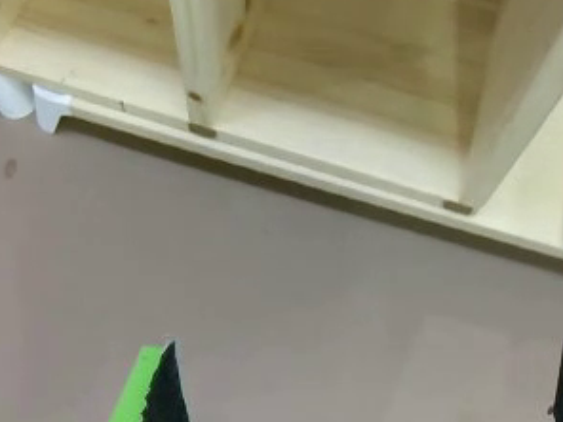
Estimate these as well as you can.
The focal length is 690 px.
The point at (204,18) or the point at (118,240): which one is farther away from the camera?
point at (118,240)
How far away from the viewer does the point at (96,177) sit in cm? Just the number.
54.0
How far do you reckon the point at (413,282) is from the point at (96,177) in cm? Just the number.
26.2
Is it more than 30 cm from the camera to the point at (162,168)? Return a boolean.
True
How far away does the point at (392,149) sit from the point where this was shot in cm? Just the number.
48.3
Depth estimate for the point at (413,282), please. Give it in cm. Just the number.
51.7
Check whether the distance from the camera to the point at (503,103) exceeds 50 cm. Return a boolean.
False
